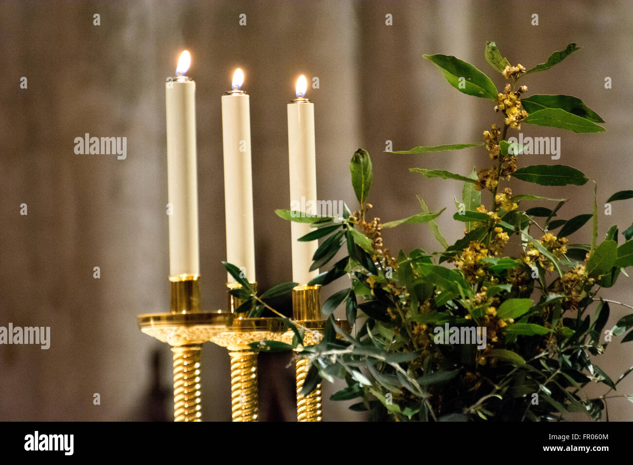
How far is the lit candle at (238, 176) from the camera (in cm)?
278.3
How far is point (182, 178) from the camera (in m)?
2.73
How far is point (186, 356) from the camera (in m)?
2.70
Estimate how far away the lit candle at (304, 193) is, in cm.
277.9
